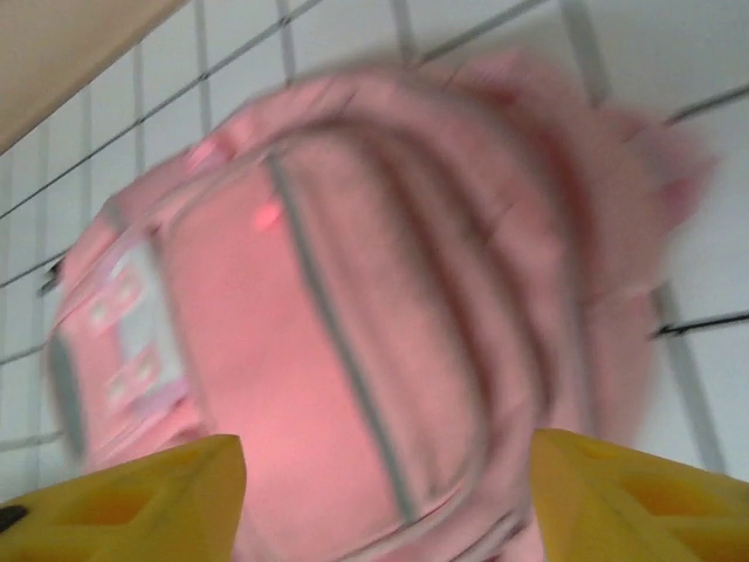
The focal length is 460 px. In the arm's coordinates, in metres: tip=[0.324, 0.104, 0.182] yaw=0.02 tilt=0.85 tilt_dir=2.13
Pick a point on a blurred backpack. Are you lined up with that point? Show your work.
Blurred backpack: pixel (351, 305)
Where the gripper would land if lowered straight down: (522, 424)
Offset right in the image ≈ -0.076 m
Offset up in the image ≈ 0.057 m
Image right, in the arm's axes = (cos(yaw), sin(yaw)) = (cos(0.02), sin(0.02)) = (1.000, 0.020)
Image up, in the arm's axes = (-sin(yaw), cos(yaw)) = (-0.020, 1.000)
Move = offset right × image right + offset up × image up = -0.076 × (1.000, 0.020) + 0.057 × (-0.020, 1.000) = (-0.077, 0.055) m
Target = tip + move = (0.324, 0.104) + (-0.077, 0.055) = (0.247, 0.159) m
Distance to move = √((-0.077)² + 0.055²) = 0.095 m
Lined up (within 0.02 m)? 0.095 ≥ 0.02, so no
